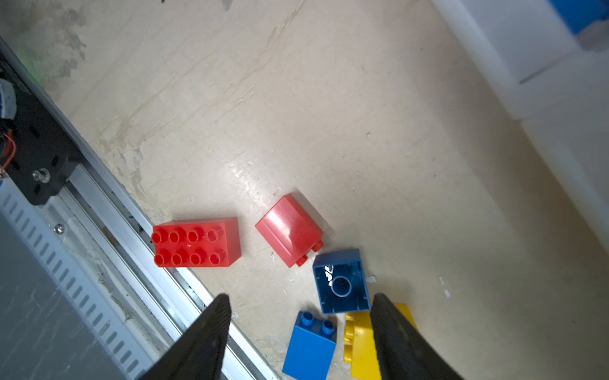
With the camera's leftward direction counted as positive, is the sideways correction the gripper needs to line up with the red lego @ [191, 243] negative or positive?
Positive
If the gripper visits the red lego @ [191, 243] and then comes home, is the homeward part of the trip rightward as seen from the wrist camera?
Yes
